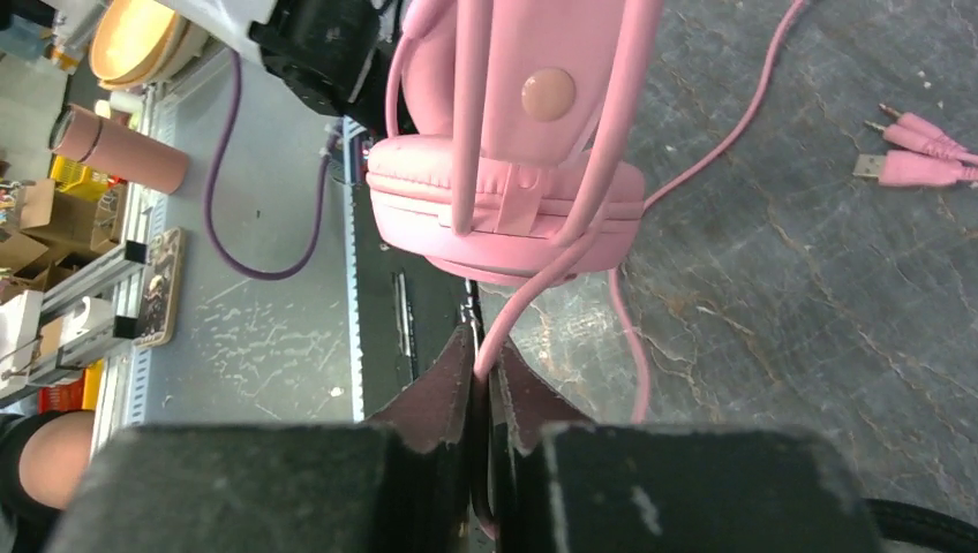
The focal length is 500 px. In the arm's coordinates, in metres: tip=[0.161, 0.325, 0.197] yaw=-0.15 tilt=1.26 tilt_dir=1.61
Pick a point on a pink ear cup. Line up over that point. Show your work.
Pink ear cup: pixel (508, 196)
Spot straight below the gripper: (637, 388)
Offset right in the picture ≈ 0.019 m, after correcting for the viewing angle (in raw pixels, the point is left of the landing spot)
Offset up in the picture ≈ 0.033 m
Picture right, in the arm's axes = (cos(yaw), sin(yaw)) = (cos(-0.15), sin(-0.15)) = (0.989, -0.149)
Picture up, in the arm's axes = (-sin(yaw), cos(yaw)) = (0.149, 0.989)
Move = offset right × picture right + offset up × picture up = 0.019 × (0.989, -0.149) + 0.033 × (0.149, 0.989) = (0.024, 0.030) m
Goal = tip + move = (0.161, 0.325) + (0.024, 0.030) = (0.185, 0.355) m
Length of the move = √(0.024² + 0.030²) = 0.038 m
Lined up before moving (within 0.02 m)? 0.038 ≥ 0.02, so no
